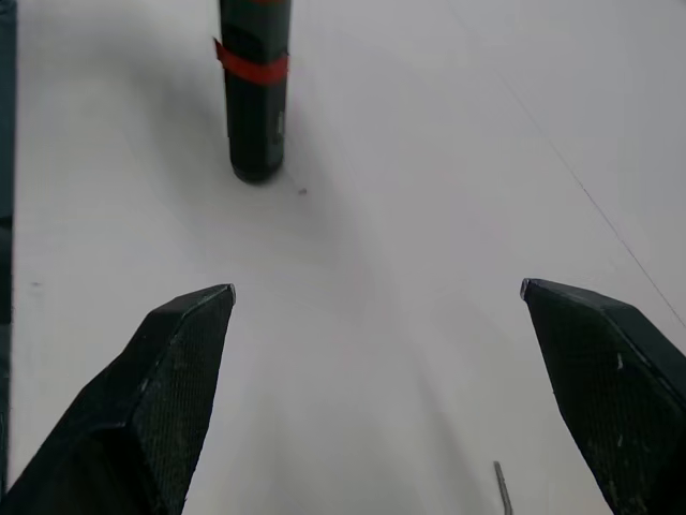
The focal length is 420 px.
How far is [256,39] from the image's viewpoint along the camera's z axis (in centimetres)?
20.1

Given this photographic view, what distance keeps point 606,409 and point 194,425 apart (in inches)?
2.79

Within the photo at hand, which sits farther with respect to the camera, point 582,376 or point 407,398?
point 407,398

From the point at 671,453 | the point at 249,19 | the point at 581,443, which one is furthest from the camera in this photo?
the point at 249,19

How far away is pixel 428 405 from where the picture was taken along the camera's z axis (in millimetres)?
214

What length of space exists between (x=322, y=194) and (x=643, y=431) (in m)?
0.237

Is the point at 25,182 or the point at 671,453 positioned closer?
the point at 671,453

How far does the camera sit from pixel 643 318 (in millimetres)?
70

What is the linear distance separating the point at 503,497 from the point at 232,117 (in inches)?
9.50

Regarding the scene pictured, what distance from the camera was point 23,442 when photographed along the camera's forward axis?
0.599 feet

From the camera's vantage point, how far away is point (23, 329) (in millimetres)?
206

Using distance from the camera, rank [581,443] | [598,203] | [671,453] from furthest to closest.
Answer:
1. [598,203]
2. [581,443]
3. [671,453]

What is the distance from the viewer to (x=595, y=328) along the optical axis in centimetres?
7.3

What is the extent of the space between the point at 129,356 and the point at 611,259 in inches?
13.21

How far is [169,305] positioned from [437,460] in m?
0.171

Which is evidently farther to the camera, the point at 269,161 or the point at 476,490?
the point at 269,161

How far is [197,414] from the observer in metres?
0.077

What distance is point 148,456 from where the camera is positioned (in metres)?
0.059

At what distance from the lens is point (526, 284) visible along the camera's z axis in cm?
10.0

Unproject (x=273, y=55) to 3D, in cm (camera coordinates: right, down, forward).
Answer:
(-3.1, -10.1, 21.0)

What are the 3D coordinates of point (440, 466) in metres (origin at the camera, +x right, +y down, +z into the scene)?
(0.050, 0.101, 0.202)

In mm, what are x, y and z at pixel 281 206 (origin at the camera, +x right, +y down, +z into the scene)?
(-35, -32, 271)

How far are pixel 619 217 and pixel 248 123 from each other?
0.290 m
